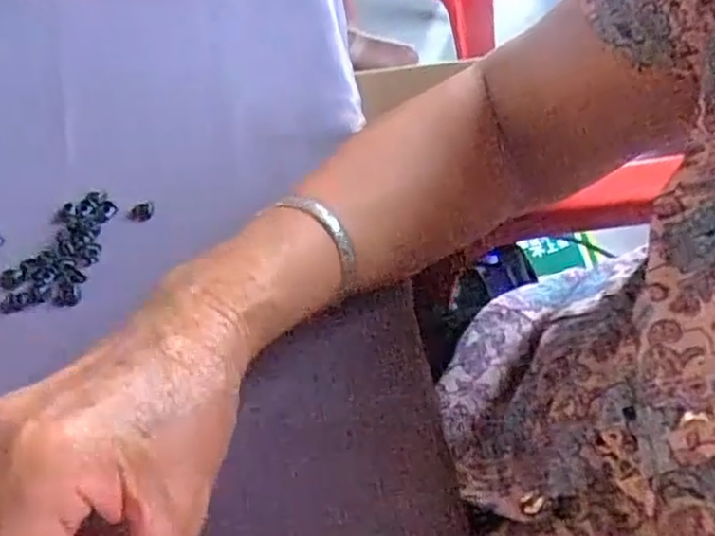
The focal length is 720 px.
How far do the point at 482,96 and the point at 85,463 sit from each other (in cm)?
25.6

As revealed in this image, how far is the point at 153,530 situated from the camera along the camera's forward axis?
22.9 cm

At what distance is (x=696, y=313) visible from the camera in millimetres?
246

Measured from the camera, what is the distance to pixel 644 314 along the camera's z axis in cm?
25.8

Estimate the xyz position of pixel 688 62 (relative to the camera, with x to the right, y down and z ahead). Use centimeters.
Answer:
(13.0, -8.2, 28.6)

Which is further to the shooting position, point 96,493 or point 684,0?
point 684,0

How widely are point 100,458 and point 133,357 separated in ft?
0.118

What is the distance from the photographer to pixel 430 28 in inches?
55.81

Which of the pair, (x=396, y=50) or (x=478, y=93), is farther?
(x=396, y=50)

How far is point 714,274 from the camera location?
0.245 meters

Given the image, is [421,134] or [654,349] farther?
[421,134]

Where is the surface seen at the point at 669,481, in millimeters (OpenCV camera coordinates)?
(93, 63, 229)

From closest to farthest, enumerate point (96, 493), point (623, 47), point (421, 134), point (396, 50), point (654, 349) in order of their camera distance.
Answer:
point (96, 493), point (654, 349), point (623, 47), point (421, 134), point (396, 50)

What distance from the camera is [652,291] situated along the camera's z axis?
0.258 m

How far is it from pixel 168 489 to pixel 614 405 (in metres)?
0.154

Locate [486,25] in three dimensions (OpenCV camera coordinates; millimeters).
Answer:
(199, -379, 1097)

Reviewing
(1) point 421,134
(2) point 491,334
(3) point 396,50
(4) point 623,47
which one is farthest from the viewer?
(3) point 396,50

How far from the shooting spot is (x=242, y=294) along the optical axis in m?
0.274

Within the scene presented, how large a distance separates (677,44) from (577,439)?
6.23 inches

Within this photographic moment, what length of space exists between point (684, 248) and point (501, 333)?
162 millimetres

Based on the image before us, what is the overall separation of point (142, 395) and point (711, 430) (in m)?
0.172

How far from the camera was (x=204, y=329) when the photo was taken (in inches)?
10.20

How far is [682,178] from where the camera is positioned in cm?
29.4
